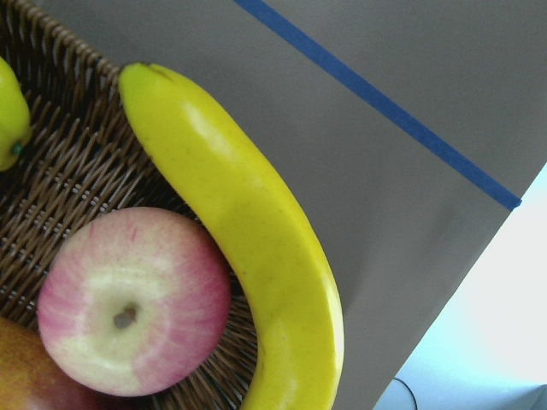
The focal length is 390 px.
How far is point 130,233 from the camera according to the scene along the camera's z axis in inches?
6.50

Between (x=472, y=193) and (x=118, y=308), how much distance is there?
0.220m

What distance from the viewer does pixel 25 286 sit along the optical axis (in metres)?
0.228

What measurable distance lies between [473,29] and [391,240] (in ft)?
0.463

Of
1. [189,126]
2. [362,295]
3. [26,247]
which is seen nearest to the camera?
[189,126]

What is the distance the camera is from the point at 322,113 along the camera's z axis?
23.9cm

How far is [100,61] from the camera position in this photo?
189mm

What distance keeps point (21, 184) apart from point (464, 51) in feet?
0.903

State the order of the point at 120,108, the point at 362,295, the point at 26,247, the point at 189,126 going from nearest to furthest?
the point at 189,126 < the point at 120,108 < the point at 26,247 < the point at 362,295

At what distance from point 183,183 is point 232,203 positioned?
0.023 m

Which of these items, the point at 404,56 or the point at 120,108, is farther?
the point at 404,56

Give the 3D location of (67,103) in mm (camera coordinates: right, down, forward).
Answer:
(-112, -54, 214)

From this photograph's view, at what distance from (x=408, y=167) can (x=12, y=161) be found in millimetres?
225

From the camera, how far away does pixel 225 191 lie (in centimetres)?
16.3

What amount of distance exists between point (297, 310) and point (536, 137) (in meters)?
0.204

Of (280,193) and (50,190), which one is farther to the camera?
(50,190)

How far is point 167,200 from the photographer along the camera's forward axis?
23.0cm

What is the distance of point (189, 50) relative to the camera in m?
0.227

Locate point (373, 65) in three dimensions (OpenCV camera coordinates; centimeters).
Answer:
(6.0, -8.4, 24.0)

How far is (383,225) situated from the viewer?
0.252 metres

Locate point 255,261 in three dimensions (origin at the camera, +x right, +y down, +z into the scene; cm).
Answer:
(-0.8, 2.5, 16.9)

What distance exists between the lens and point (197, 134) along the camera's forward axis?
16.0cm

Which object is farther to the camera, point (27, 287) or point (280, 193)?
point (27, 287)
